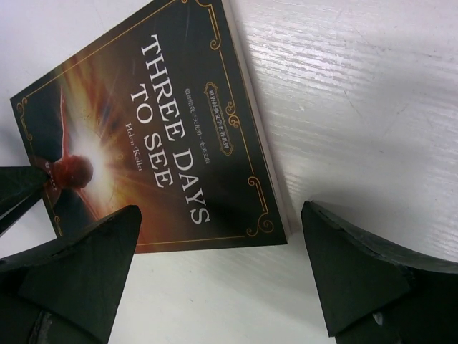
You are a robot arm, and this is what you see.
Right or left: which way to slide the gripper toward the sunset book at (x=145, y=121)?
left
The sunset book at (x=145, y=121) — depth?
16.9 centimeters
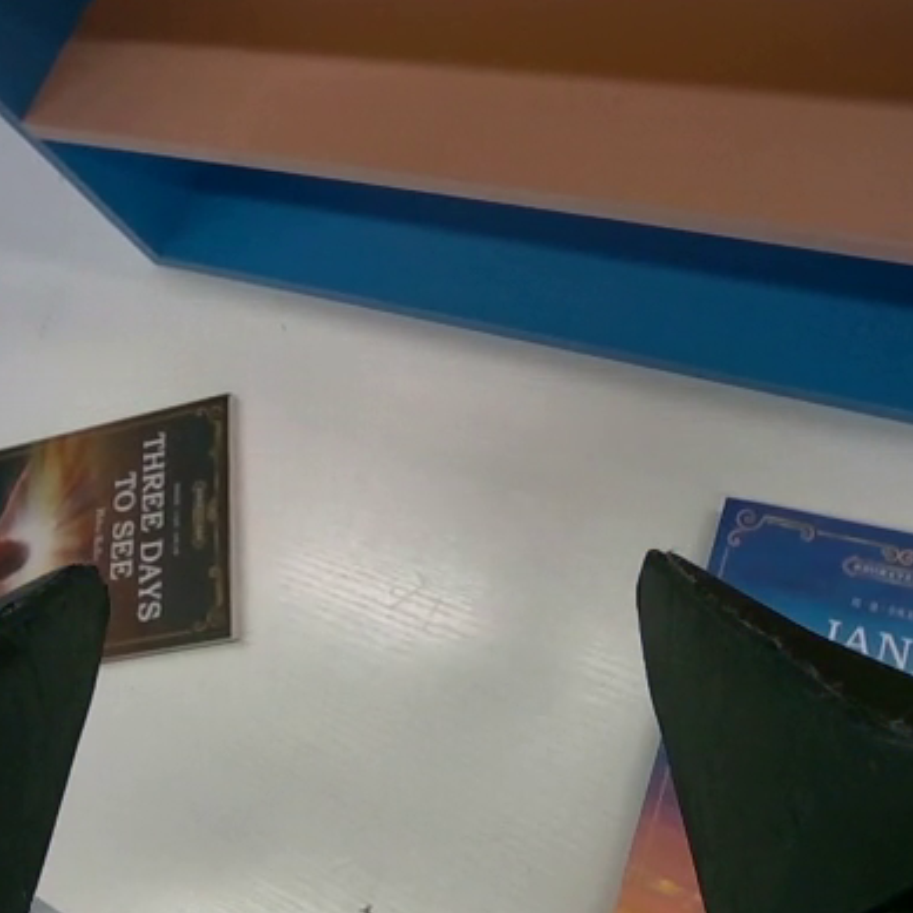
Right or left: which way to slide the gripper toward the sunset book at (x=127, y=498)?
left
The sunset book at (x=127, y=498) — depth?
53.1 centimeters
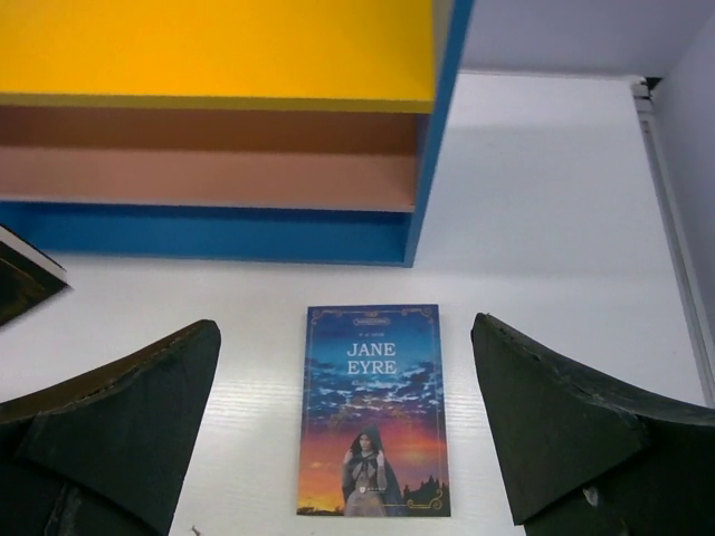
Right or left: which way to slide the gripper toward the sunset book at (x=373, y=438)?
right
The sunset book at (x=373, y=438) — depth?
43.1 centimeters
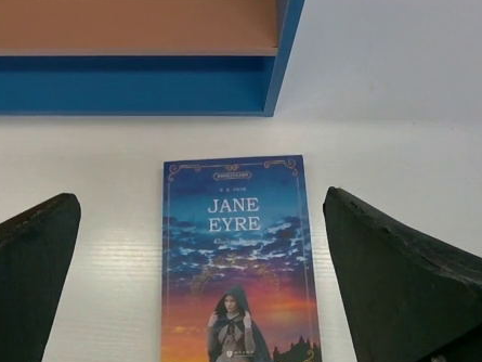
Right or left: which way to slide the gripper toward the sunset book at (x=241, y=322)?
right
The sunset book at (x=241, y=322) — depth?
38.7 centimeters
